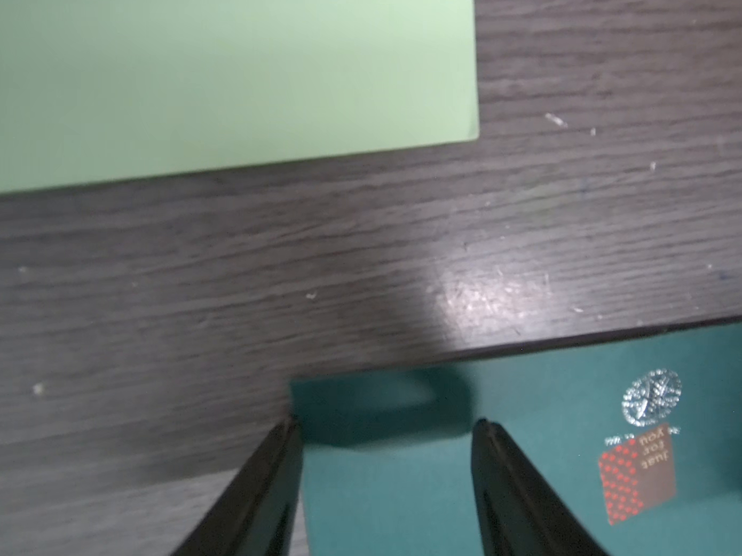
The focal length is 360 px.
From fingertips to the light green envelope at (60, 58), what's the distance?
104 mm

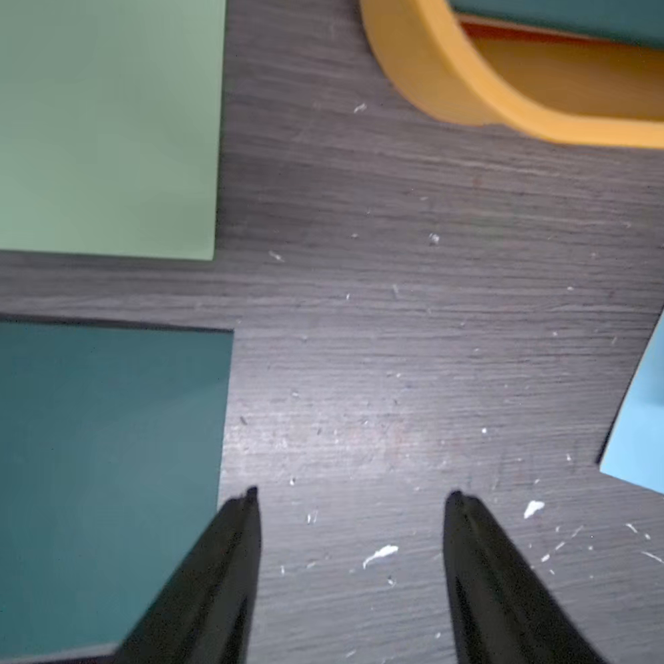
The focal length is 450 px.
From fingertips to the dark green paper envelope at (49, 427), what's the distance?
106 mm

